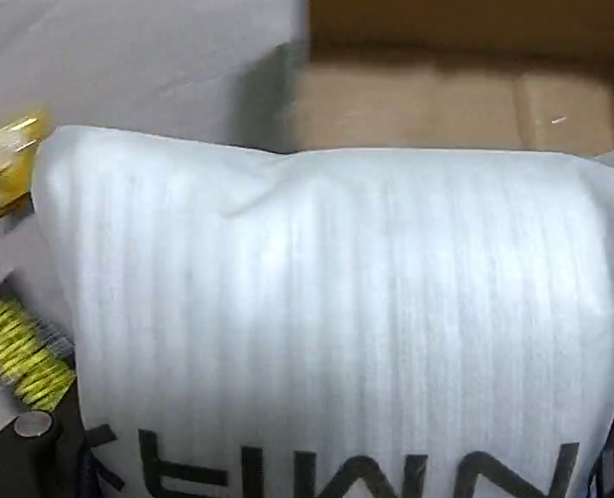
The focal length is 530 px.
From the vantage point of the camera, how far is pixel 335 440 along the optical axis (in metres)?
0.07

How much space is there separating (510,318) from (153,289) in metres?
0.05

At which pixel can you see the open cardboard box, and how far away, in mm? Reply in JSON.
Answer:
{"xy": [504, 72], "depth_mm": 430}

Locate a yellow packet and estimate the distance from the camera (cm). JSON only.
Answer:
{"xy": [8, 167], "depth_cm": 32.8}

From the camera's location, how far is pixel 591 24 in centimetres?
37.7

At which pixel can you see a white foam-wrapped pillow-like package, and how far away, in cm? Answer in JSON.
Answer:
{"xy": [340, 348], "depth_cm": 7.0}

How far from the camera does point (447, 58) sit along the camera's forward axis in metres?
0.42

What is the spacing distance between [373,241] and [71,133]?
0.162 ft

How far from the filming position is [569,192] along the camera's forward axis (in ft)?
0.25

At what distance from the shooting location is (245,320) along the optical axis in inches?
2.76

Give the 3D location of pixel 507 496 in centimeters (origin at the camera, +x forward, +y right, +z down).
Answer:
(7.0, 3.0, 3.9)

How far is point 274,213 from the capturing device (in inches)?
2.88

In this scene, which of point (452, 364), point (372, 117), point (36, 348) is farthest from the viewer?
point (372, 117)

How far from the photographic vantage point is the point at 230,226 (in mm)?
72

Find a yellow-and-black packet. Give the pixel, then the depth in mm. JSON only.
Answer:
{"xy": [21, 348], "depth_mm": 339}

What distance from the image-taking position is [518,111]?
42.8 cm

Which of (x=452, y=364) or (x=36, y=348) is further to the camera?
(x=36, y=348)

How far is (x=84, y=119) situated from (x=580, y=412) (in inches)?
15.66

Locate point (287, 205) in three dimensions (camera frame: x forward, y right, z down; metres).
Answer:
(0.074, -0.003, -0.006)

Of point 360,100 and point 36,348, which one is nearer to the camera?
point 36,348

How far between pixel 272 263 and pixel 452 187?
29 mm
